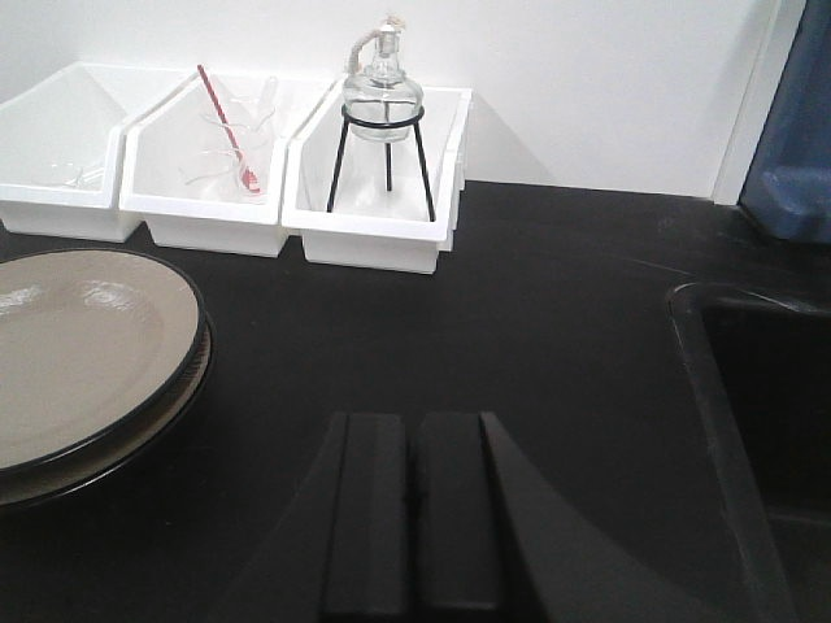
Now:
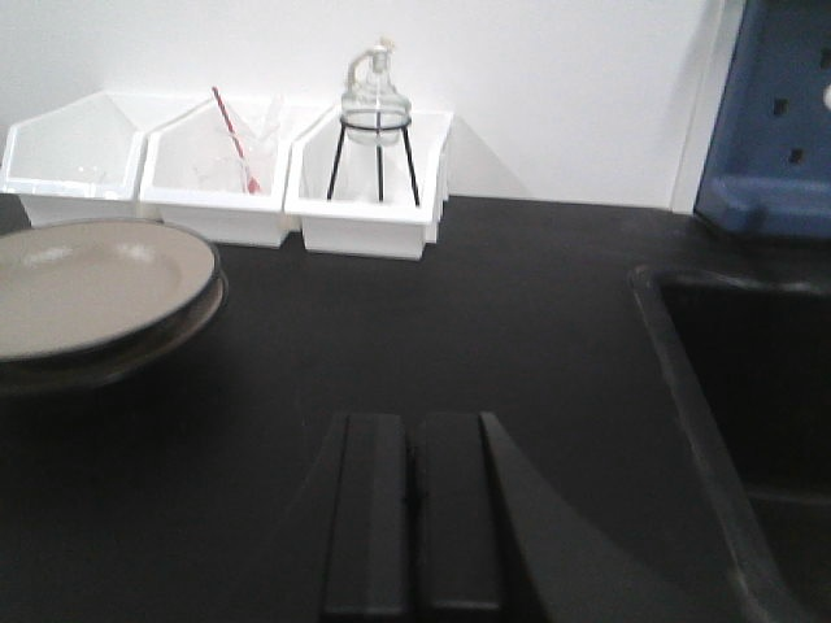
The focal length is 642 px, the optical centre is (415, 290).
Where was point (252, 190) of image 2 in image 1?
[247, 182]
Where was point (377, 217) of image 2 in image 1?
[385, 234]
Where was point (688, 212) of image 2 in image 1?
[732, 203]
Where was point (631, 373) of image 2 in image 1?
[671, 437]
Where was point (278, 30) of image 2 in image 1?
out of view
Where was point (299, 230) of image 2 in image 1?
[299, 236]
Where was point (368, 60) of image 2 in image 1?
[373, 41]
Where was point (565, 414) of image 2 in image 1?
[597, 500]
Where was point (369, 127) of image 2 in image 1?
[376, 122]
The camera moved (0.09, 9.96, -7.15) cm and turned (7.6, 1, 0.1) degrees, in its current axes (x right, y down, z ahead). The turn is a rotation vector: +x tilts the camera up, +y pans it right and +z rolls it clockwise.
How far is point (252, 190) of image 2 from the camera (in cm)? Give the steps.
Match in image 1: (247, 182)
Lens distortion: small
With the camera's turn undone = (247, 182) rotated by (-7.6, -1, -0.1) degrees = (237, 268)
Shift in y = 268 - 190 = 78 px
Pixels from centre = 268 - 290 = -22 px
Depth = (focal length × move down - pixels from centre × move ahead) / shift = (642 × 9.96 - (-22) × (-7.15)) / 78 = (6394.32 - 157.3) / 78 = 6237.02 / 78 = 80.0 cm
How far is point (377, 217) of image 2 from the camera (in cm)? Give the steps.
Match in image 1: (385, 234)
Lens distortion: small
With the camera's turn undone = (385, 234) rotated by (-7.6, -1, -0.1) degrees = (374, 319)
Shift in y = 319 - 217 = 102 px
Pixels from centre = 319 - 290 = 29 px
Depth = (focal length × move down - pixels from centre × move ahead) / shift = (642 × 9.96 - 29 × (-7.15)) / 102 = (6394.32 - (-207.35)) / 102 = 6601.67 / 102 = 64.7 cm
